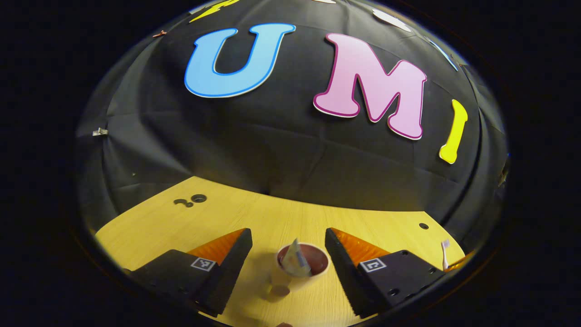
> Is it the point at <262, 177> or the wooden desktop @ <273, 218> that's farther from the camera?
point at <262, 177>
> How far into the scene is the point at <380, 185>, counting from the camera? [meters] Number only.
0.401
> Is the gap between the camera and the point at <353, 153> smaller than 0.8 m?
yep
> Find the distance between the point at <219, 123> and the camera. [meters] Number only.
0.361
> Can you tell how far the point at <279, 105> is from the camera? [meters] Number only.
0.323
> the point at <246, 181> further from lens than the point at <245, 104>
yep
